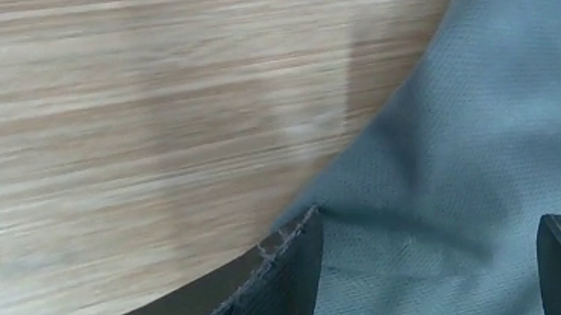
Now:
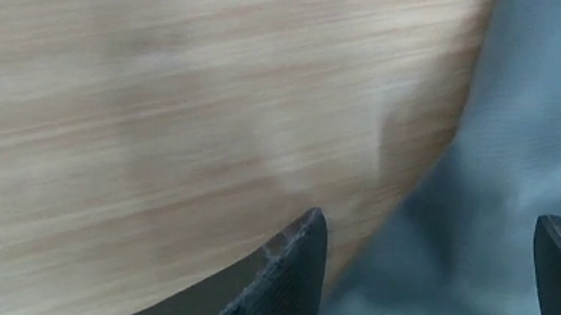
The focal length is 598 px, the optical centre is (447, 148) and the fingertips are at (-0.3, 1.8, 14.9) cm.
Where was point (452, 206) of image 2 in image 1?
[419, 127]
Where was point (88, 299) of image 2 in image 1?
[49, 187]
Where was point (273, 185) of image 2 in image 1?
[239, 92]
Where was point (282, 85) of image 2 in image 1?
out of view
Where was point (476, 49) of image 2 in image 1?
out of view
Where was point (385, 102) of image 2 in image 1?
[360, 17]
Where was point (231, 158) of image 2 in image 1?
[196, 59]
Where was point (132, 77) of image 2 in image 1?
out of view
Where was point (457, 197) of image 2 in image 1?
[424, 118]
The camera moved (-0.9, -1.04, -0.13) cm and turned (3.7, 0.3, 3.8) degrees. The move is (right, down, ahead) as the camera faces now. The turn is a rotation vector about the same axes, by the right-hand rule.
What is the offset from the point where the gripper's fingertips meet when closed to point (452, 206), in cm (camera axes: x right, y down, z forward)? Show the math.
In image 1: (419, 127)
Lens distortion: small
Corrected for the turn = (419, 127) rotated by (-3.7, -0.3, -3.8) degrees = (416, 168)
Disparity in y = 168 - 206 = -38 px
Pixels from centre = 168 - 148 = 20 px
Depth = (focal length * move down - pixels from centre * move ahead) / disparity = (598 * (-1.04) - 20 * (-0.13)) / (-38) = (-621.92 - (-2.6)) / (-38) = -619.32 / (-38) = 16.3 cm
Right of the camera = (x - centre x) * depth / focal length = (452 - 447) * 16.3 / 598 = 0.1 cm
Down from the camera = (y - centre y) * depth / focal length = (206 - 148) * 16.3 / 598 = 1.6 cm
From the fingertips = (right, down, depth) - fingertips = (0.1, 1.6, 16.3) - (-0.3, 1.8, 14.9) = (0.4, -0.2, 1.4) cm
Between the fingers? maybe
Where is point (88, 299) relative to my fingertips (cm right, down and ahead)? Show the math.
In image 1: (49, 187)
Lens distortion: small
Corrected for the turn = (49, 187) rotated by (-3.7, -0.3, -3.8) degrees = (46, 253)
Disparity in y = 253 - 299 = -46 px
Pixels from centre = 253 - 148 = 105 px
Depth = (focal length * move down - pixels from centre * move ahead) / disparity = (598 * (-1.04) - 105 * (-0.13)) / (-46) = (-621.92 - (-13.65)) / (-46) = -608.27 / (-46) = 13.2 cm
Right of the camera = (x - centre x) * depth / focal length = (88 - 447) * 13.2 / 598 = -7.9 cm
Down from the camera = (y - centre y) * depth / focal length = (299 - 148) * 13.2 / 598 = 3.3 cm
From the fingertips = (right, down, depth) - fingertips = (-7.9, 3.3, 13.2) - (-0.3, 1.8, 14.9) = (-7.6, 1.5, -1.7) cm
Between the fingers? no
